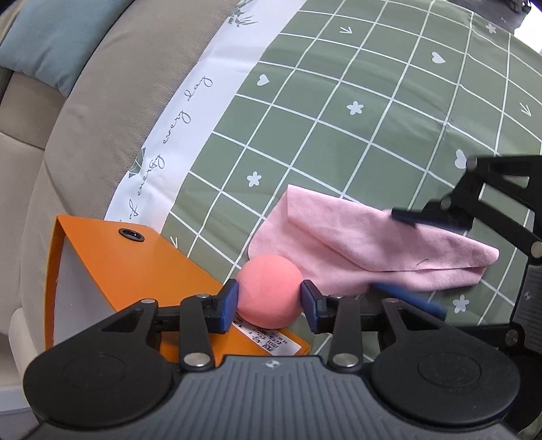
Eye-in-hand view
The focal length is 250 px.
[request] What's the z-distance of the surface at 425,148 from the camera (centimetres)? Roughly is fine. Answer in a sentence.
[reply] Relative to the camera, the surface at 425,148 sits at a depth of 16 cm.
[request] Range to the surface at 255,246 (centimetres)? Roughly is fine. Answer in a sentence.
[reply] The distance between the lens and the surface at 255,246 is 20 cm.
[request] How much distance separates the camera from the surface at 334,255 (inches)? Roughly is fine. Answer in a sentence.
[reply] Along the camera's viewing axis, the surface at 334,255 is 7 in out.
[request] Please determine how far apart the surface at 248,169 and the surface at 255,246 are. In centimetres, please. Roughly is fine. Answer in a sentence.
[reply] The straight-line distance between the surface at 248,169 and the surface at 255,246 is 7 cm.
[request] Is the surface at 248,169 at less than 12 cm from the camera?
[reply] No
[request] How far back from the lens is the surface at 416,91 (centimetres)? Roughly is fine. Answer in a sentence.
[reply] From the viewpoint of this photo, the surface at 416,91 is 16 cm away.
